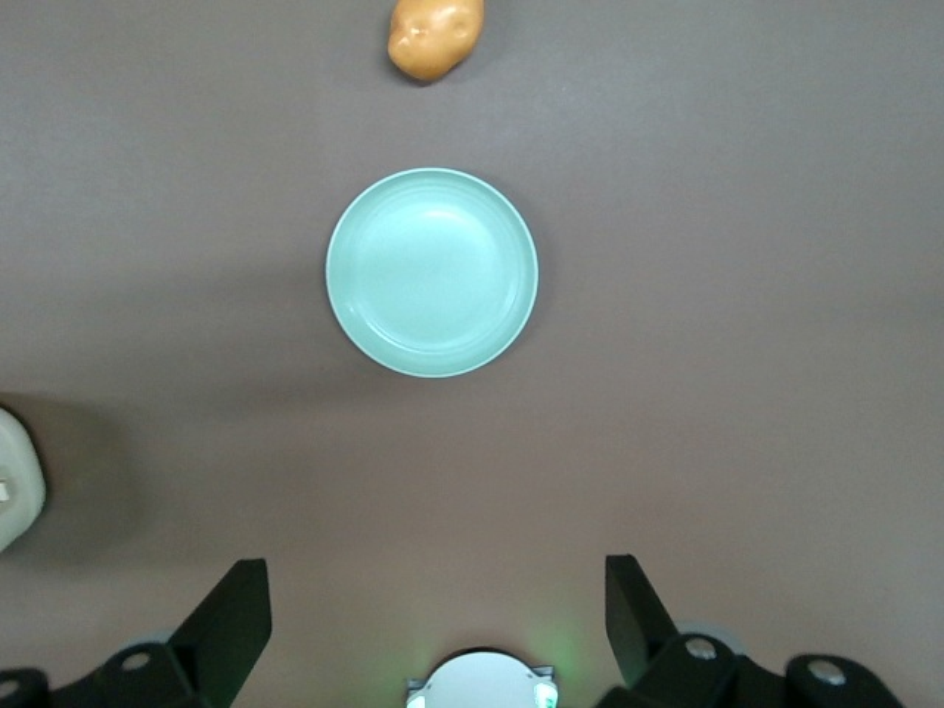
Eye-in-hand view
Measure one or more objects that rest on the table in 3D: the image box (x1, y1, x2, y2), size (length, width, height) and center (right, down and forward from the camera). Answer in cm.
turquoise plate: [326, 168, 538, 378]; [19.6, 19.4, 1.9]; [-3.7, -7.6, 55.4] cm

